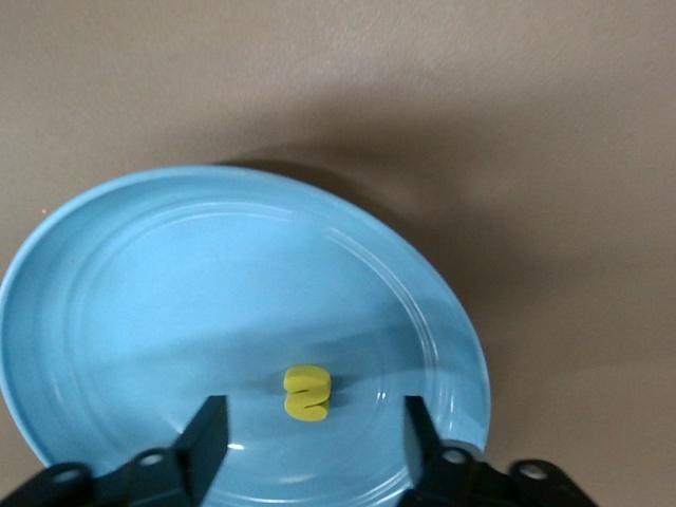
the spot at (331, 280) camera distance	158 millimetres.
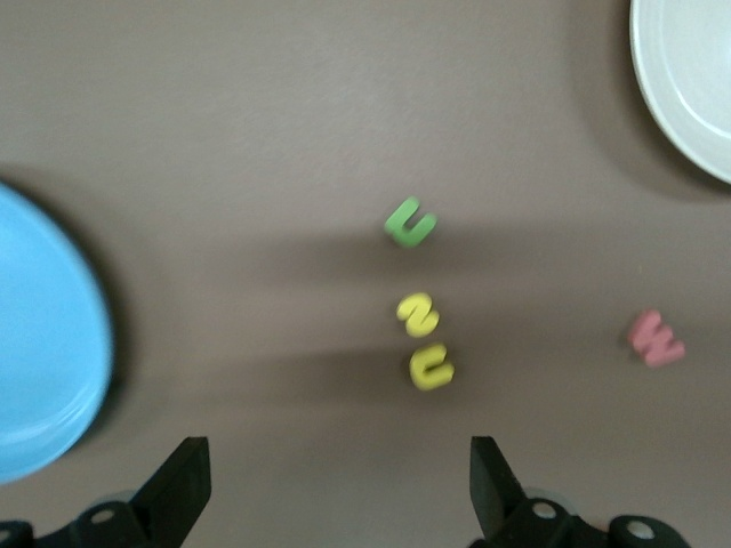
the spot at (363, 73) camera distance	248 millimetres.
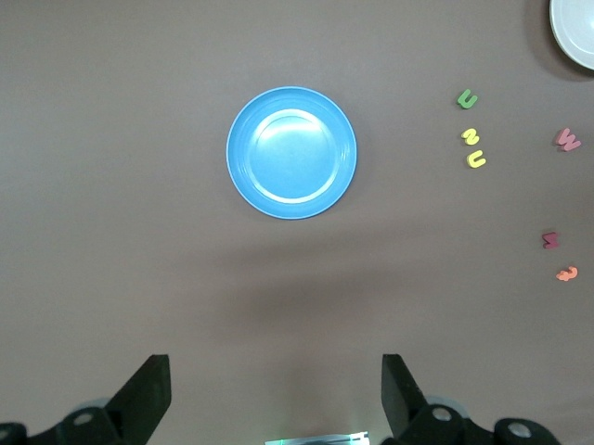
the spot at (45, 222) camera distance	590 millimetres.
